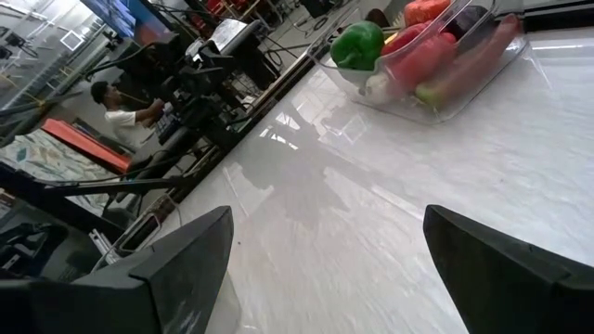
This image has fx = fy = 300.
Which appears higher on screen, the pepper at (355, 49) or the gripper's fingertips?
The pepper at (355, 49).

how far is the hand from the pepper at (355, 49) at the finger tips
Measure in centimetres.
About 36.2 centimetres.

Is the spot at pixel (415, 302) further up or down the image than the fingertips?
Down.

